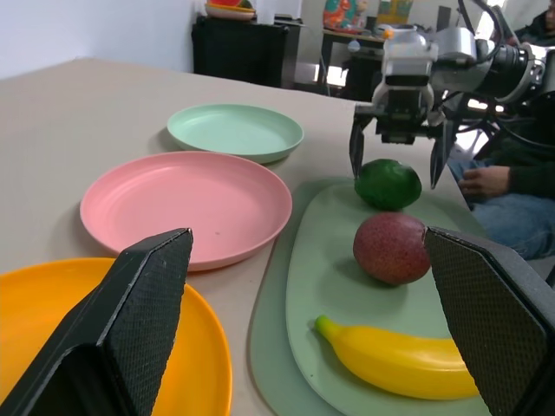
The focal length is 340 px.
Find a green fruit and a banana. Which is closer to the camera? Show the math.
Green fruit: pixel (388, 184), depth ~ 35.7 cm
Banana: pixel (409, 366), depth ~ 19.1 cm
Compare the depths: 19.1 < 35.7
Closer to the camera: banana
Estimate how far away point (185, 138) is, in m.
0.472
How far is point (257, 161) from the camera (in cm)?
43.5
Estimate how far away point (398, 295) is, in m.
0.270
